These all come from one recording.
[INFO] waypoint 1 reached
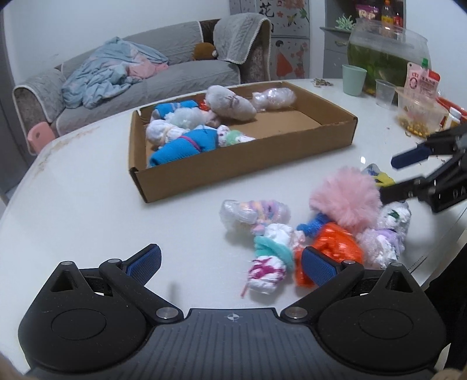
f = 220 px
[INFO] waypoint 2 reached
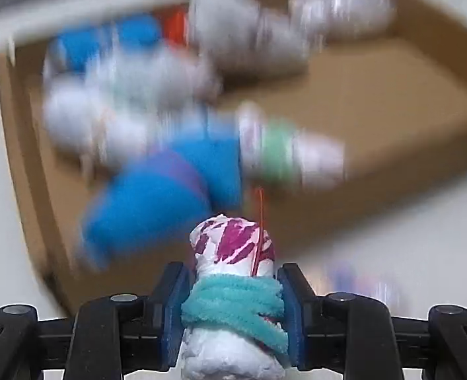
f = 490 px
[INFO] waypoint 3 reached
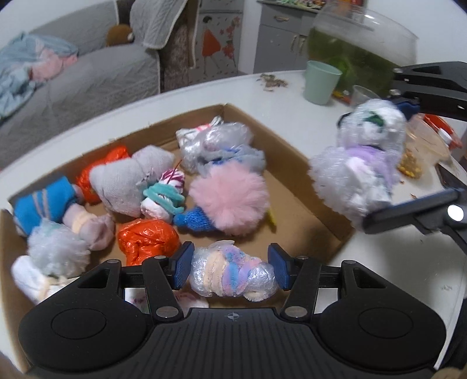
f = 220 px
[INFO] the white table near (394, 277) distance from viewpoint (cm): 18.1
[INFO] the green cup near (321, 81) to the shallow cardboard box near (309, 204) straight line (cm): 29.5
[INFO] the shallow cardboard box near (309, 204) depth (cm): 22.3
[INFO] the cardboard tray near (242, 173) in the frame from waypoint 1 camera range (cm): 27.0
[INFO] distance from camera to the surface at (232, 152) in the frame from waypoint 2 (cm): 24.7
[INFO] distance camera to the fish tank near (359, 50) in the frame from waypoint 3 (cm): 32.9
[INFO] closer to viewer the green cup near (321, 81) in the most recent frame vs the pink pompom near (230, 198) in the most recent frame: pink pompom
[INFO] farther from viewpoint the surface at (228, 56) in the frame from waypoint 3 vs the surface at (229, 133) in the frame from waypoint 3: surface at (228, 56) in the frame from waypoint 3
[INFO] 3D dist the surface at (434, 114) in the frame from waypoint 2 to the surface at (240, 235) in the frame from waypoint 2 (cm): 22.6
